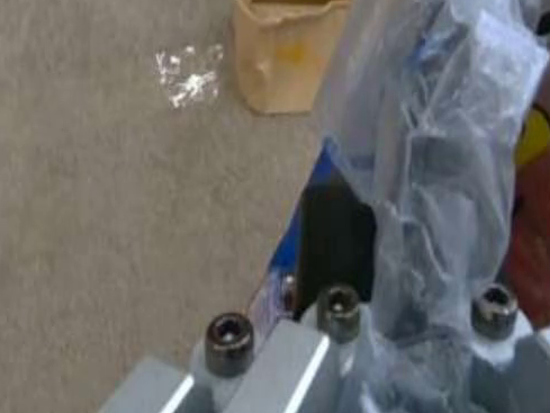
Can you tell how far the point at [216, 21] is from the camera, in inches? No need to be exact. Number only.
20
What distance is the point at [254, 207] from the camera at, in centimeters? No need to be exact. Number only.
47
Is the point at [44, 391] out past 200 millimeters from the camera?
Yes.
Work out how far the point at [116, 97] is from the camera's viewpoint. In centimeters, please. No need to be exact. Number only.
46
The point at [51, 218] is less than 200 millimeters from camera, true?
No.
